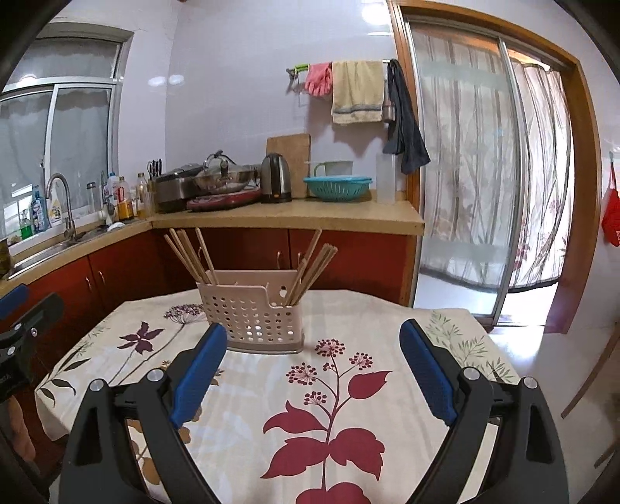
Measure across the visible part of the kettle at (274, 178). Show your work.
Physical span: about 13.3 cm
Opposite edges: (260, 178), (290, 178)
Span in the image = 290 - 260 = 30 px
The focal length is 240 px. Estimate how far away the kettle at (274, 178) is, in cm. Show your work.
Depth = focal length * physical span / span in the image = 240 * 13.3 / 30 = 106.4 cm
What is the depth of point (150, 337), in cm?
43.9
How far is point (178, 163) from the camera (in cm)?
144.3
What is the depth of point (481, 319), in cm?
128.6
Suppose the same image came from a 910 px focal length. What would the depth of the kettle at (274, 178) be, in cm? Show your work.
Depth = focal length * physical span / span in the image = 910 * 13.3 / 30 = 403.4 cm
